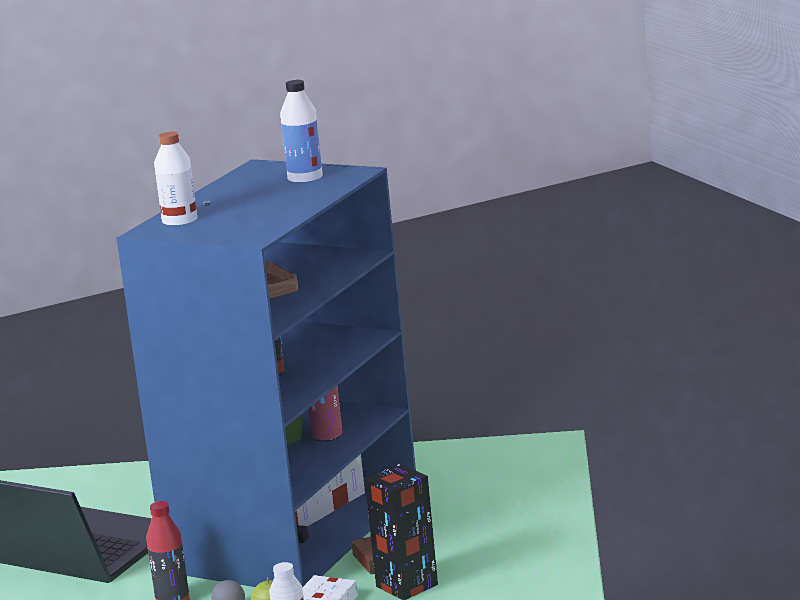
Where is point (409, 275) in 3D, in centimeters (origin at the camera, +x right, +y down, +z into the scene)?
(3.1, -8.0, 705.4)

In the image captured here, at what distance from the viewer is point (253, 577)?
351.6 cm

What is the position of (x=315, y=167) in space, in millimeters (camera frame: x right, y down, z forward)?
(-140, -219, 3586)

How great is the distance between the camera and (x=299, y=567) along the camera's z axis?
3.46 meters

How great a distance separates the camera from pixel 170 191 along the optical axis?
11.193 ft

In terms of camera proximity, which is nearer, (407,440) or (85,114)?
(407,440)

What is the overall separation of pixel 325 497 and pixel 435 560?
0.33 m

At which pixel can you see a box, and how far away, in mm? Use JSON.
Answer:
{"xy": [401, 531], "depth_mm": 3395}

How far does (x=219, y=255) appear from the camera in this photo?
331.8 centimetres

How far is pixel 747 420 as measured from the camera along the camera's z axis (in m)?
5.75

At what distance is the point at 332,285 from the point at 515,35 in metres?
4.19

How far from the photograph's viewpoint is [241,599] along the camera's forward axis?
342.4 cm

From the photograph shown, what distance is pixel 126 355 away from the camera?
660.9 cm

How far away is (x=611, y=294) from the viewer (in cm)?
672.2

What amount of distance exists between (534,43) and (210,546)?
4.37m

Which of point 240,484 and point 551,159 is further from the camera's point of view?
point 551,159

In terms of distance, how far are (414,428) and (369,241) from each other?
2.26 meters

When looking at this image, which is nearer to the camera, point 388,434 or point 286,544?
point 286,544
